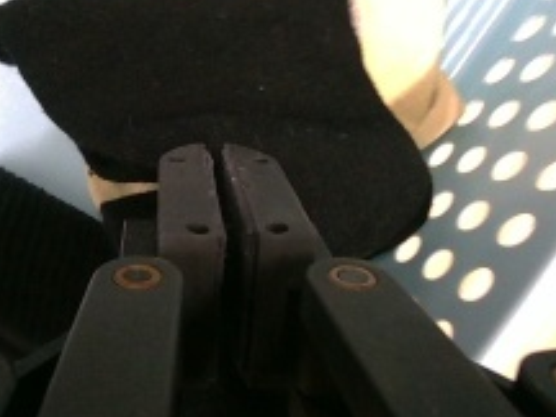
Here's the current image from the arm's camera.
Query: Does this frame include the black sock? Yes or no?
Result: Yes
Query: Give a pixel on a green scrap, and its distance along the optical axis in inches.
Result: No green scrap visible
